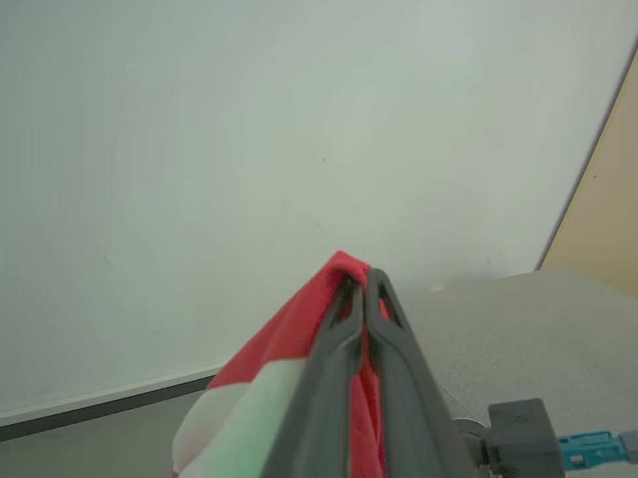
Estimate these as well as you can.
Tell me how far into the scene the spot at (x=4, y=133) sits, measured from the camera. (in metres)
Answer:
Estimated at 0.49 m.
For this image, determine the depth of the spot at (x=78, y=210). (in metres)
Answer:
0.56 m.
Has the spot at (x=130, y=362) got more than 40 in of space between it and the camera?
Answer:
No.
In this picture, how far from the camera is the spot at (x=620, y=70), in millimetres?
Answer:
1202 mm from the camera.
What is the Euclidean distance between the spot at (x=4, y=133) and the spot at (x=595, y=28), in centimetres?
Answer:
Estimated: 160 cm.
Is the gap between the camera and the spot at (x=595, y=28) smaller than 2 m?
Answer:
Yes.
